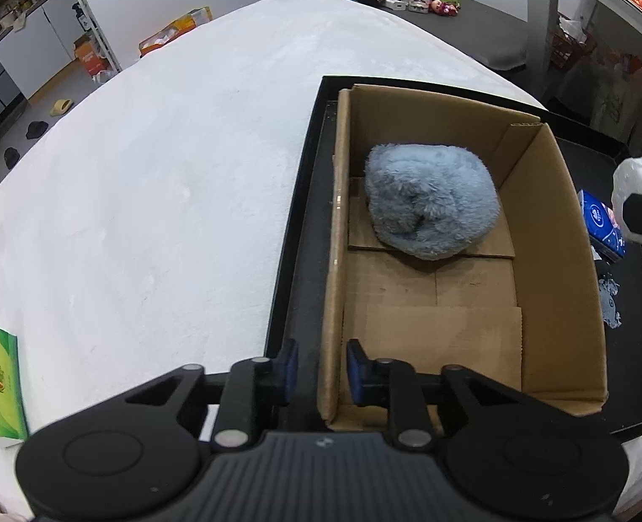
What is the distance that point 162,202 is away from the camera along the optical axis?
0.902ft

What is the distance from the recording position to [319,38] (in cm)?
38.3

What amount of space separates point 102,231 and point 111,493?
0.312 m

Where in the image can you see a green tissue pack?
(5, 387)

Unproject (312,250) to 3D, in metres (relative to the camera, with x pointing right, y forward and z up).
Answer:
(-0.006, 0.238, 0.008)

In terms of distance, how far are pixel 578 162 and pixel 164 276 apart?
1.503 ft

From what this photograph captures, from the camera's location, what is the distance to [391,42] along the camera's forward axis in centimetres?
36.6

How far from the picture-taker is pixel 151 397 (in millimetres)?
76

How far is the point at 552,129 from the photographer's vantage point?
270 millimetres

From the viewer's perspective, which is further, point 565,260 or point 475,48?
point 475,48

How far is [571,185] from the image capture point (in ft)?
0.479

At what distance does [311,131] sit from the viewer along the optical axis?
26.3cm

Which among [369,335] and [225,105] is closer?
[369,335]

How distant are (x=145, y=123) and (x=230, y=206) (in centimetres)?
21.5

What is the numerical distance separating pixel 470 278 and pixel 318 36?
411 mm

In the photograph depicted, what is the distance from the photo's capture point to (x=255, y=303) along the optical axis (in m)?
0.225

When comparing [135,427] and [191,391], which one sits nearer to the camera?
[135,427]

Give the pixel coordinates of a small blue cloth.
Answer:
(609,303)

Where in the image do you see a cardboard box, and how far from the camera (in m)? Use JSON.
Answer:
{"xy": [550, 261], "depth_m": 0.167}

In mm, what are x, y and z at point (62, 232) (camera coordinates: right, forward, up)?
(-309, 277, 37)

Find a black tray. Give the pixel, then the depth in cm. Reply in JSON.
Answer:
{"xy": [302, 227], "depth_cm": 24.5}
